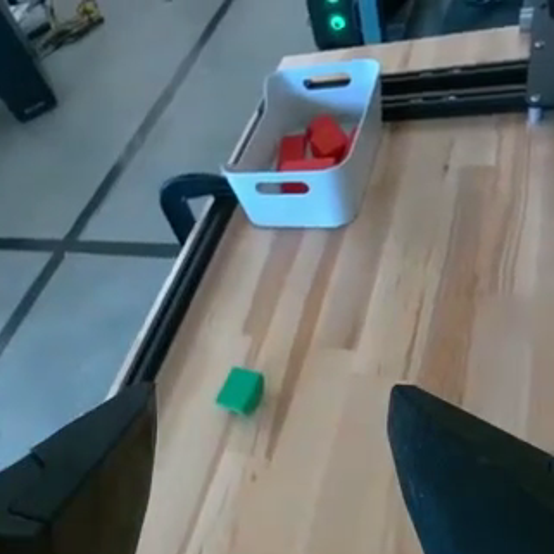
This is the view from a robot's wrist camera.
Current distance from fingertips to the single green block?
I estimate 0.371 meters.
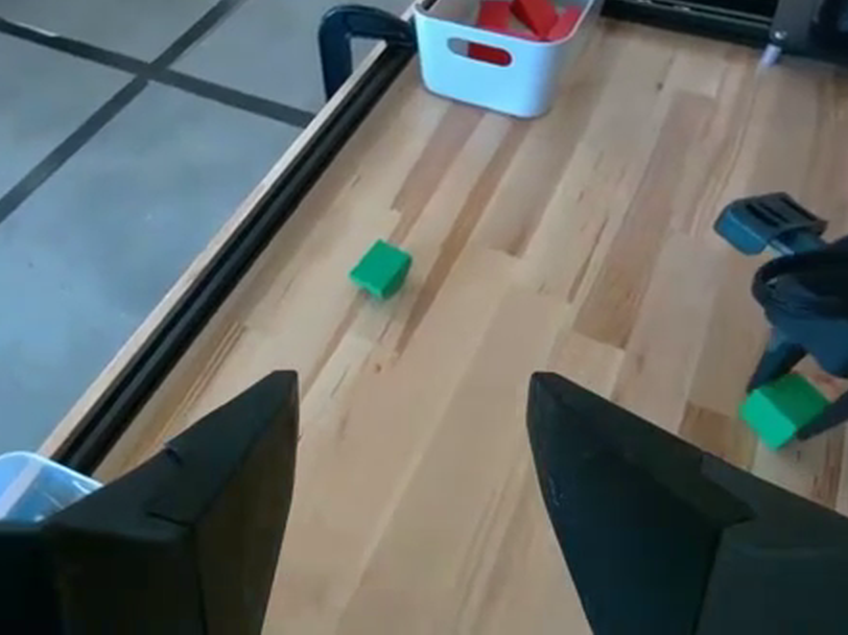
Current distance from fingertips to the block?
I estimate 0.345 meters.
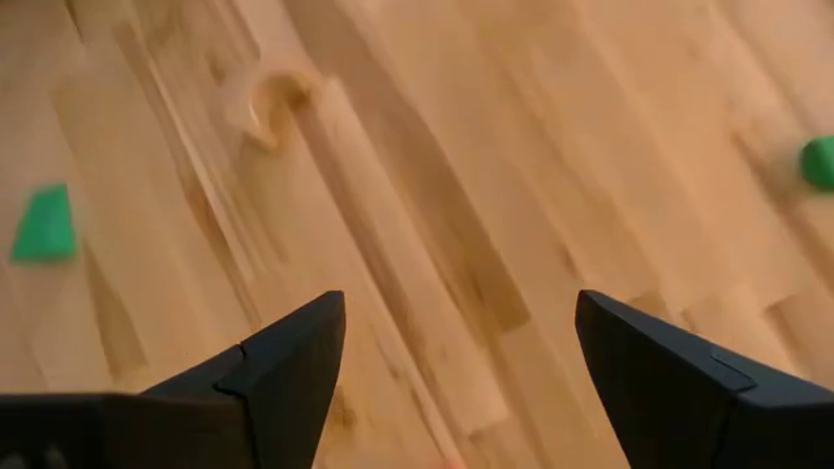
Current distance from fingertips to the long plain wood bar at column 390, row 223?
I estimate 0.204 meters.
